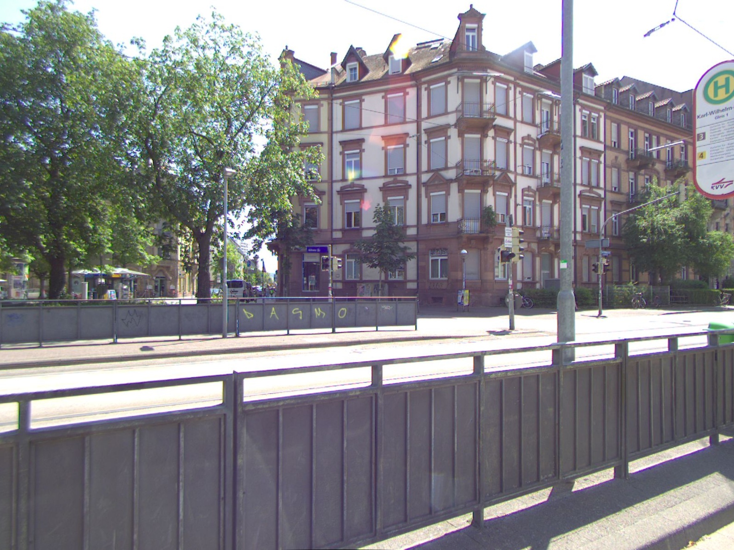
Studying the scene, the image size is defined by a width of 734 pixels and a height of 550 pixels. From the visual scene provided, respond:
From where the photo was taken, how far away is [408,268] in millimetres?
32393

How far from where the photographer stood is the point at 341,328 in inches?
515

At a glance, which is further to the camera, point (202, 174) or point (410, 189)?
point (410, 189)

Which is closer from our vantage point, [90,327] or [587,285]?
[90,327]

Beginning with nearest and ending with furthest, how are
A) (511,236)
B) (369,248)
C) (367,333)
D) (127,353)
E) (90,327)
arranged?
(127,353) → (90,327) → (367,333) → (511,236) → (369,248)

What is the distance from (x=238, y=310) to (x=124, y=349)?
11.0 ft

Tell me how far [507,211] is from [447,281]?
21.2 ft

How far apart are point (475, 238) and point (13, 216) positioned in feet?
82.5

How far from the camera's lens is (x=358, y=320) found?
1351 cm

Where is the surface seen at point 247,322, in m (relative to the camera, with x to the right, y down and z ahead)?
(-3.15, 1.21, 11.71)

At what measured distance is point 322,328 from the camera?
1296 centimetres

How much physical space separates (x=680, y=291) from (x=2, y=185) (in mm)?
43001

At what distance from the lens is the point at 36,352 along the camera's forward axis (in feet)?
26.3

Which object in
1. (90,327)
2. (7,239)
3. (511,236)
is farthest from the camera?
(7,239)

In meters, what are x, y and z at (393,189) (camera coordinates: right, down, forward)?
(1.89, -5.93, 32.77)

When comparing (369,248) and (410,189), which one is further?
(410,189)

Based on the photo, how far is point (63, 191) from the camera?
17.2m

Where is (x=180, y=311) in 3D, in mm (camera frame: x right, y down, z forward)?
(-4546, 855, 10801)

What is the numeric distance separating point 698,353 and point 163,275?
67795 mm

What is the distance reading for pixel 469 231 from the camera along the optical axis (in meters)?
29.5

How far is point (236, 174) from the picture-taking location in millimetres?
18529

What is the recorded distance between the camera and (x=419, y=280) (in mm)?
31912

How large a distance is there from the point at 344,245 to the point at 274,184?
14867 mm
